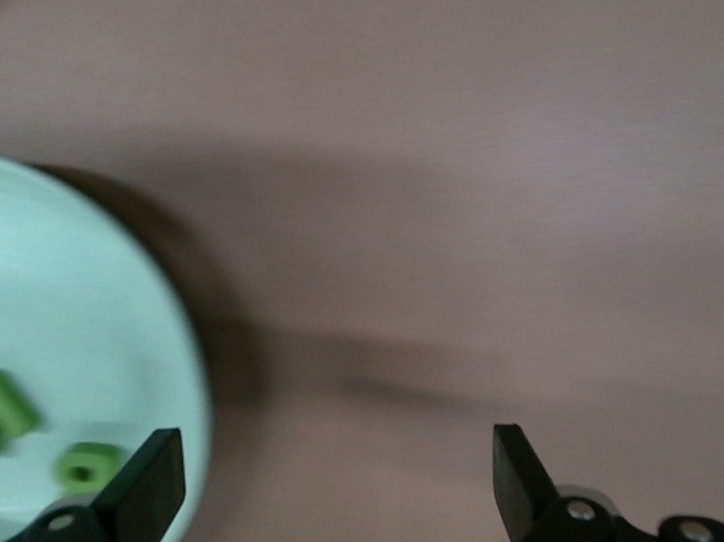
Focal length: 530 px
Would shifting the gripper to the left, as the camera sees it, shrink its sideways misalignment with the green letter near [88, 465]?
yes
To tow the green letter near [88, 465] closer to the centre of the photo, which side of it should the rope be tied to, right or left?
right
